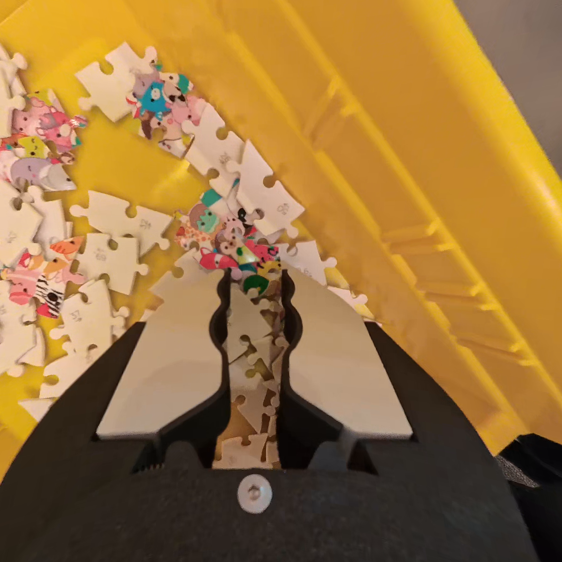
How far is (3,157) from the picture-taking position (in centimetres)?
11.8

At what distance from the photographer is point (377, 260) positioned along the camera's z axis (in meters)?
0.121

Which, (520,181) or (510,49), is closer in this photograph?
(520,181)

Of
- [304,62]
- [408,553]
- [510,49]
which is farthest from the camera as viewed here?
[510,49]

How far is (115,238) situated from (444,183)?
131mm

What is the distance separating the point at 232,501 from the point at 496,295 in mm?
86

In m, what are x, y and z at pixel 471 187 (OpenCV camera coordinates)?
(0.042, -0.021, 0.070)

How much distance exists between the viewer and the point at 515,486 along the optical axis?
263mm

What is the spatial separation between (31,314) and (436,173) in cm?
17.1

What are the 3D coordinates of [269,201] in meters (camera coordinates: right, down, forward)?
(-0.007, -0.037, 0.141)

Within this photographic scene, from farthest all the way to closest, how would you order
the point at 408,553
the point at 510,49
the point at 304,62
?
1. the point at 510,49
2. the point at 304,62
3. the point at 408,553

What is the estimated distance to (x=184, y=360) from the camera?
0.077m

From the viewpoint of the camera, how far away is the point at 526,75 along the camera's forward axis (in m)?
0.174

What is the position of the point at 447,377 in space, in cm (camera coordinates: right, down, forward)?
(7.9, 4.7, 14.4)

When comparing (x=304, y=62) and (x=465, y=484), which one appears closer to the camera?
(x=465, y=484)

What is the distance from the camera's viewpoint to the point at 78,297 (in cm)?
12.9

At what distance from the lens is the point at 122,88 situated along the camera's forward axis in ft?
0.431

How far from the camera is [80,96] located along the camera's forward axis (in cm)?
13.0

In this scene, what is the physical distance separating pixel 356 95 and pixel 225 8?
0.051m

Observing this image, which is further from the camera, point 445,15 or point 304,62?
point 304,62

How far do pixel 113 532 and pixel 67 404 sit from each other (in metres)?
0.034

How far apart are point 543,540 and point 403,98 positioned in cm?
37.9

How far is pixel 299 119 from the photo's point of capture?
0.322 feet
